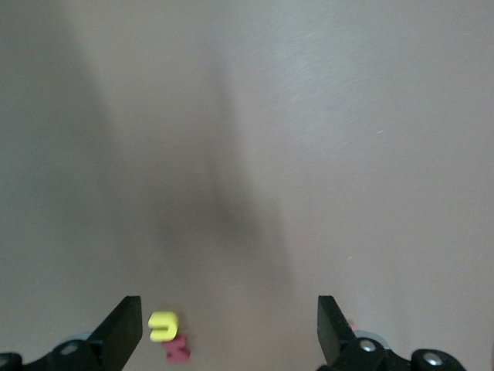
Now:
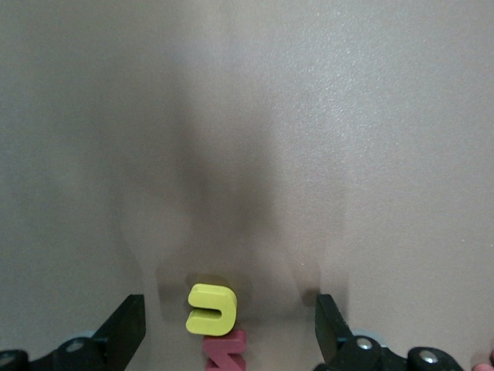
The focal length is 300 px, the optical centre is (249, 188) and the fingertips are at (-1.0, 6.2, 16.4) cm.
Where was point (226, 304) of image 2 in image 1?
[171, 324]
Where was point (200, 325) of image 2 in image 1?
[157, 337]
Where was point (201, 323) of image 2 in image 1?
[157, 335]
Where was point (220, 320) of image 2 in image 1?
[168, 332]
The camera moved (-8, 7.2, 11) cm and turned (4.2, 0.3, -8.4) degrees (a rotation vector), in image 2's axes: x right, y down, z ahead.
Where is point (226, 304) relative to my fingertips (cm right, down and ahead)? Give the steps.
Same point in image 1: (171, 324)
Lens distortion: small
Corrected for the turn = (171, 324) rotated by (-4.2, -0.3, 8.4) degrees = (145, 338)
Disparity in x = 145 - 226 = -81 px
Pixels from centre = 145 - 249 = -104 px
Depth = (focal length * move right - pixels from centre * move ahead) / disparity = (300 * (-8) - (-104) * 11) / (-81) = (-2400 - (-1144)) / (-81) = -1256 / (-81) = 15.5 cm
Right of the camera = (x - centre x) * depth / focal length = (226 - 249) * 15.5 / 300 = -1.2 cm
Down from the camera = (y - centre y) * depth / focal length = (304 - 188) * 15.5 / 300 = 6.0 cm
From the fingertips = (right, down, depth) - fingertips = (-1.2, 6.0, 15.5) - (-1.0, 6.2, 16.4) = (-0.2, -0.2, -0.9) cm
Between the fingers? yes
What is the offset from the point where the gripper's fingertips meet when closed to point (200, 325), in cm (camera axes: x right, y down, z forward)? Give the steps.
Same point in image 1: (157, 337)
Lens distortion: small
Corrected for the turn = (157, 337) rotated by (-4.2, -0.3, 8.4) degrees = (128, 350)
Disparity in x = 128 - 200 = -72 px
Pixels from centre = 128 - 249 = -121 px
Depth = (focal length * move right - pixels from centre * move ahead) / disparity = (300 * (-8) - (-121) * 11) / (-72) = (-2400 - (-1331)) / (-72) = -1069 / (-72) = 14.8 cm
Right of the camera = (x - centre x) * depth / focal length = (200 - 249) * 14.8 / 300 = -2.4 cm
Down from the camera = (y - centre y) * depth / focal length = (325 - 188) * 14.8 / 300 = 6.8 cm
From the fingertips = (right, down, depth) - fingertips = (-2.4, 6.8, 14.8) - (-1.0, 6.2, 16.4) = (-1.4, 0.6, -1.6) cm
Between the fingers? yes
